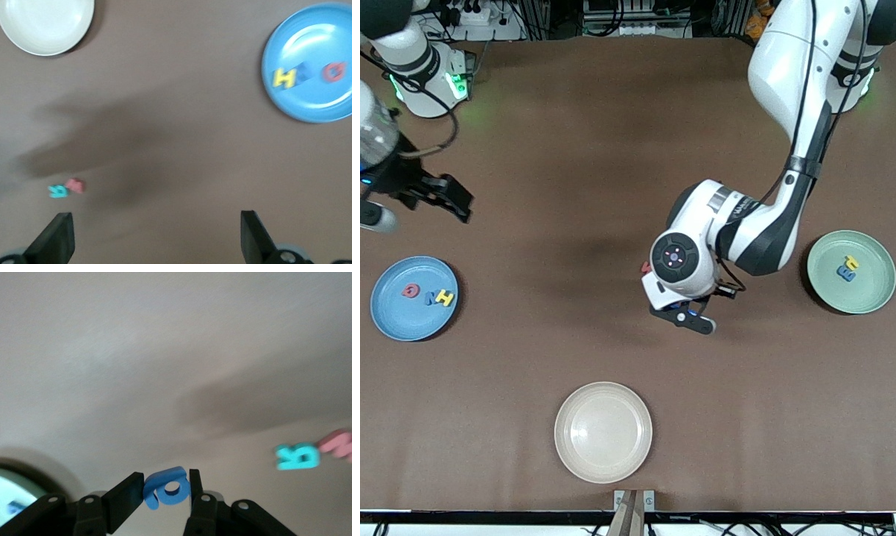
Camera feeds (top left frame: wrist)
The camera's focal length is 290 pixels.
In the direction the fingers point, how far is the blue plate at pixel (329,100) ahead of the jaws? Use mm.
Roughly 339 mm ahead of the tips.
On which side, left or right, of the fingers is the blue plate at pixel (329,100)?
My answer: right.
